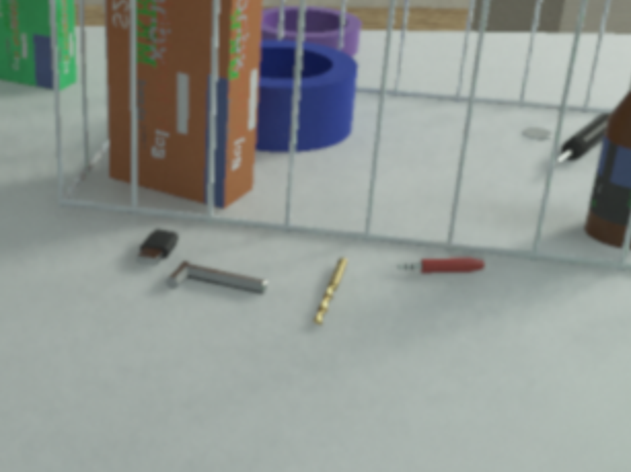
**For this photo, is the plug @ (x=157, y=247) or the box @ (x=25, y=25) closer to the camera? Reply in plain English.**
The plug sits closer.

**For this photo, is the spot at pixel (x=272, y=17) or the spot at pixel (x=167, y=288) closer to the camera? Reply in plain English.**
The spot at pixel (x=167, y=288) sits closer.

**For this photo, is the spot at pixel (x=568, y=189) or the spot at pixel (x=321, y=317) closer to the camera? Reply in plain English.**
The spot at pixel (x=321, y=317) sits closer.

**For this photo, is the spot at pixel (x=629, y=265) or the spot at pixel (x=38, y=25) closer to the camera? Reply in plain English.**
The spot at pixel (x=629, y=265) sits closer.

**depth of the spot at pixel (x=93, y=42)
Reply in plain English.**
I'd estimate 100.0 cm.

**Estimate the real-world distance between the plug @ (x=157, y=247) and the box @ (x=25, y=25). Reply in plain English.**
I get 32.3 cm.

